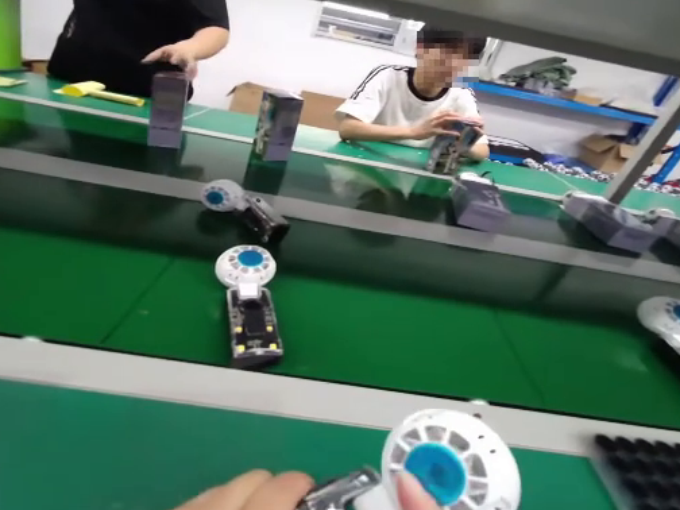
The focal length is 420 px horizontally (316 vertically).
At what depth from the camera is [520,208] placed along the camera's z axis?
1090mm

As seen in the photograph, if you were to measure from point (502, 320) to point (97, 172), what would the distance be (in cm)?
68.7

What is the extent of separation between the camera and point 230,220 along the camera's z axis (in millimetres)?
658

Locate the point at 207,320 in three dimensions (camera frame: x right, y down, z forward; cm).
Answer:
(-13.1, 8.0, 44.9)

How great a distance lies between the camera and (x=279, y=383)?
0.396m

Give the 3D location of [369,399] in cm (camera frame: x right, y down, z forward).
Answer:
(2.5, 15.5, 40.1)

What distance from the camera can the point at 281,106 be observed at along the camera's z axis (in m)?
0.843

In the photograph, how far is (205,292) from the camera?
47.9cm

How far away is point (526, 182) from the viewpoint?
119.9cm

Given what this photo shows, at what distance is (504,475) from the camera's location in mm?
228

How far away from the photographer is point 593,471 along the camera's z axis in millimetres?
390

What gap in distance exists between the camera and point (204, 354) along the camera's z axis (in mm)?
411

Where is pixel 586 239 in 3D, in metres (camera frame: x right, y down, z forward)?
(0.550, -0.051, 0.955)
